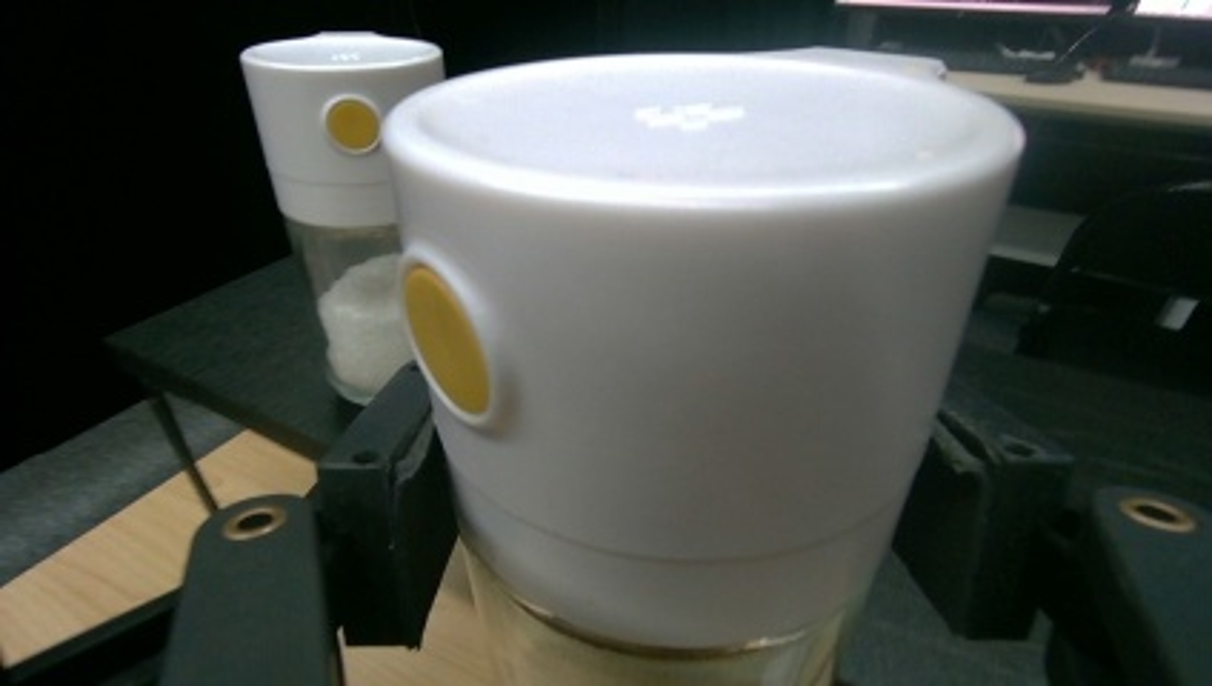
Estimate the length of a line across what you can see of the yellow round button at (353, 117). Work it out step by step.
Actual size ≈ 1.4 cm
Edges: (353, 98), (353, 150)
Size in the image = 150 − 98 = 52 px
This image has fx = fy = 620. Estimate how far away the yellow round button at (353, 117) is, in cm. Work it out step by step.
Depth = focal length × actual size / size in the image = 620 × 1.4 / 52 = 16.7 cm
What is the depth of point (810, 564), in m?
0.06
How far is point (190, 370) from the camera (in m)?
0.24
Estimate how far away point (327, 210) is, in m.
0.18
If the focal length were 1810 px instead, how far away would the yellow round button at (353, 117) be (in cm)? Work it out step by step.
Depth = focal length × actual size / size in the image = 1810 × 1.4 / 52 = 48.7 cm
